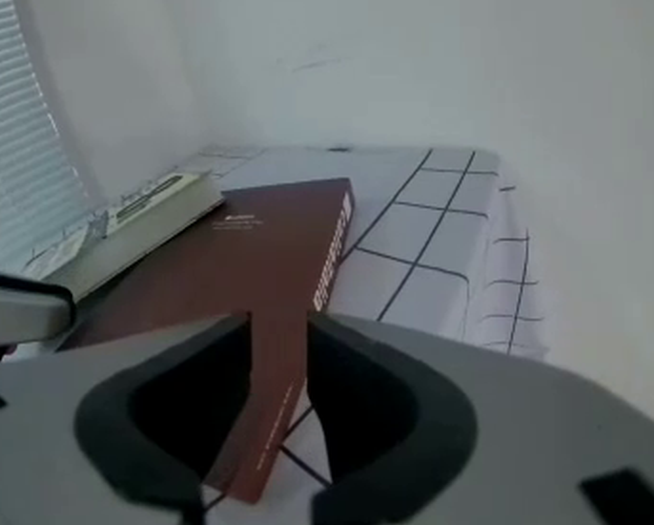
From this vantage point, how far off is the surface at 229,144?
Answer:
56.7 cm
20 cm — is the surface at 353,188 closer than that to the camera?
Answer:
no
what is distance between the surface at 79,113 and the surface at 172,27
Answer:
27.9 cm
